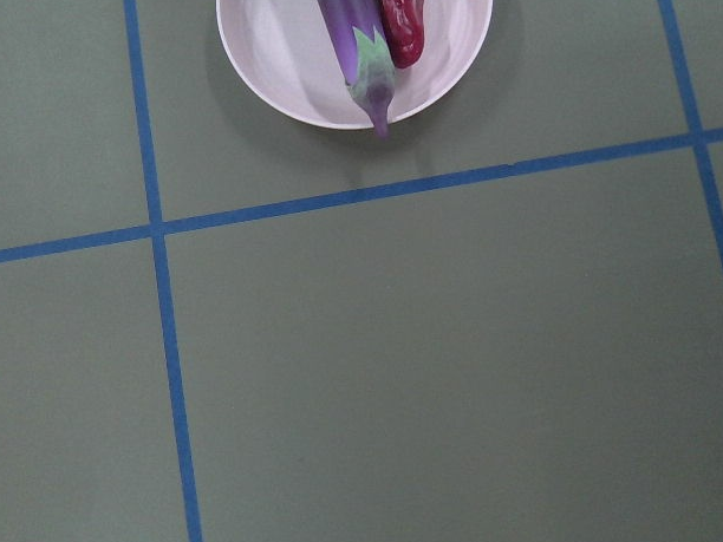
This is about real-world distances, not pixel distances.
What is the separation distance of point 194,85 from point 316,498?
0.324 meters

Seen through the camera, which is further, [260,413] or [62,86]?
[62,86]

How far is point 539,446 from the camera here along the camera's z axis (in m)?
0.383

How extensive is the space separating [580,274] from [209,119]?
30.0 cm

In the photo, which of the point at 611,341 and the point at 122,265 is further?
the point at 122,265

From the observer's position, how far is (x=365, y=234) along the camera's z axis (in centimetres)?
40.5

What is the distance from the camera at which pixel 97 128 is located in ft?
1.409

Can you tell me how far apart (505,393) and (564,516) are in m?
0.092

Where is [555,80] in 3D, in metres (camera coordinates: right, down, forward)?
(0.143, -0.140, 0.403)

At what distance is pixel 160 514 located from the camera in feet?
1.318

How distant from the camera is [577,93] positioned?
0.401 meters

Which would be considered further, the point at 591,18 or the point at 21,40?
the point at 21,40

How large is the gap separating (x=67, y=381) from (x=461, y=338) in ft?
0.971

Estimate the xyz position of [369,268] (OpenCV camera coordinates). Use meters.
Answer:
(0.006, -0.002, 0.403)

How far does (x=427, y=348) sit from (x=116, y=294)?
0.237 meters

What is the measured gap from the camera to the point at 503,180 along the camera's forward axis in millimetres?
400

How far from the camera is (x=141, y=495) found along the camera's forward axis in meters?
0.404

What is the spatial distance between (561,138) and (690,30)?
0.408ft

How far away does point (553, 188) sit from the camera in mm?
397

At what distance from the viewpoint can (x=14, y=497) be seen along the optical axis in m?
0.412

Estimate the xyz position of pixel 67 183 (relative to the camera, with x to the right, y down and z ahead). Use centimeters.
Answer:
(-22.8, -6.8, 42.8)
